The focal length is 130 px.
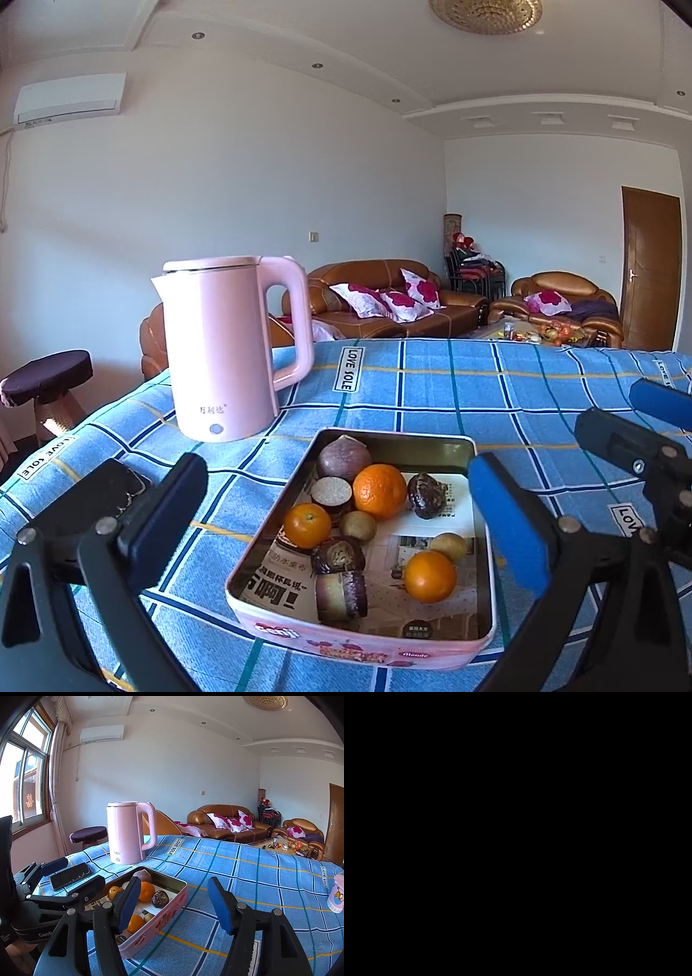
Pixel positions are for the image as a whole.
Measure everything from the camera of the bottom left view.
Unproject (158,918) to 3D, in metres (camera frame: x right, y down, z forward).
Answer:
(-0.025, 0.122, 0.192)

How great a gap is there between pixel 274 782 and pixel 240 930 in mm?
4720

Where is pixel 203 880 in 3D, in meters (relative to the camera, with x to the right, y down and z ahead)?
(0.082, 0.100, 0.349)

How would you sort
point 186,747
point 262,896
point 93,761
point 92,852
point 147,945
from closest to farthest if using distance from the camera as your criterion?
point 147,945
point 262,896
point 92,852
point 93,761
point 186,747

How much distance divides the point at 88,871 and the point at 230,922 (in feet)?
1.430

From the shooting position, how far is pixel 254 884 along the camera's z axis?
308mm

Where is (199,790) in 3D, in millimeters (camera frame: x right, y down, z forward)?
(547, -1154, 2636)

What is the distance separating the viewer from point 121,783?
1.983 metres

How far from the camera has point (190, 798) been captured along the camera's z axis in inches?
102.87

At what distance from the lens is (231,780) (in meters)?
2.912

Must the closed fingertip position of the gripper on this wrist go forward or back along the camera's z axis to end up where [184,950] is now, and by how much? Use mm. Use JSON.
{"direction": "forward", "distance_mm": 33}

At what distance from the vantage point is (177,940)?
7.21 inches

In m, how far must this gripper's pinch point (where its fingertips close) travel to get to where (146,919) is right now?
0.133

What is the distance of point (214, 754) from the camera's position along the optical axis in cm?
251.9

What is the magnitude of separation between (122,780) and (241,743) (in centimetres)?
344.5

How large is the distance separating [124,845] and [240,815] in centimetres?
298.9

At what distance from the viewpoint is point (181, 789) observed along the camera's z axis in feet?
8.119

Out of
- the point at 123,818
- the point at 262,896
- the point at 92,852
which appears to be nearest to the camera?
the point at 262,896

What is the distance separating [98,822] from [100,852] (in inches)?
73.99

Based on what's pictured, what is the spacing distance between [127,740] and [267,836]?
3.649m

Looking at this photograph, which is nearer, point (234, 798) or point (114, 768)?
point (114, 768)

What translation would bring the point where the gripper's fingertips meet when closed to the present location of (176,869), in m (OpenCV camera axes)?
(0.007, 0.042, 0.277)

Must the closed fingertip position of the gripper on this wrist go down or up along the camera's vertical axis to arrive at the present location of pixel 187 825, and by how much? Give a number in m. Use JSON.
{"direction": "up", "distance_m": 0.268}

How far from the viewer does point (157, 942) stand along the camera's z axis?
17.9 cm

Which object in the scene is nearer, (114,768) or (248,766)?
(114,768)

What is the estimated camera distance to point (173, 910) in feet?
0.754

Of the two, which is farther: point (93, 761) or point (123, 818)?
point (93, 761)
